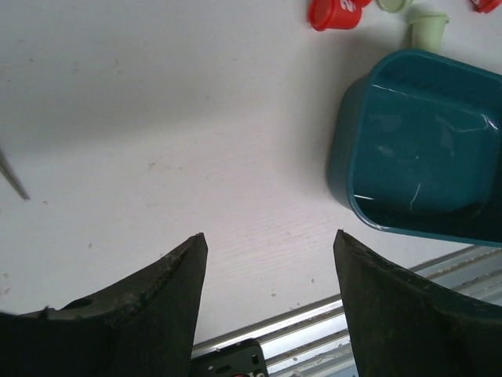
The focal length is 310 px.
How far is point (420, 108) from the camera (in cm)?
34.7
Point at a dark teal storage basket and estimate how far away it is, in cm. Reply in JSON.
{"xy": [416, 166], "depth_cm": 35.6}
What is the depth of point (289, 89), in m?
0.312
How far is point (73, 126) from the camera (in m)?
0.272
